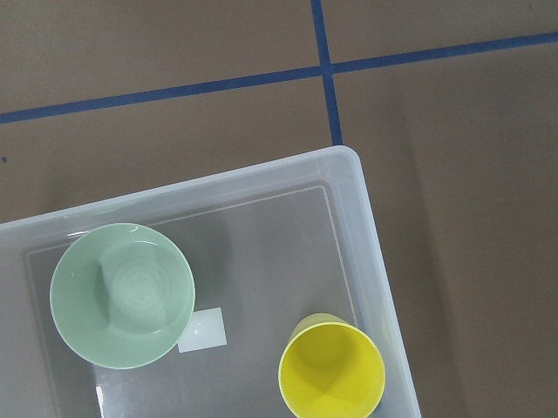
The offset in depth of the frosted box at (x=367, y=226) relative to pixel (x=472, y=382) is -8.9 centimeters.
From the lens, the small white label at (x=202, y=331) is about 37.6 centimeters away.
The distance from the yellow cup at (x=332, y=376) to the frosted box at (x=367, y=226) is 14.7 centimeters.
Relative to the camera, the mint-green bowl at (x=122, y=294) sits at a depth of 37.5 centimeters.
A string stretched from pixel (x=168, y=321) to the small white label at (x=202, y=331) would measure 3.2 centimeters.
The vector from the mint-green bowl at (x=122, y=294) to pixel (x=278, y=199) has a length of 16.9 centimeters.
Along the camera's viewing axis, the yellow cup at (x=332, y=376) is 34.9 centimeters out.
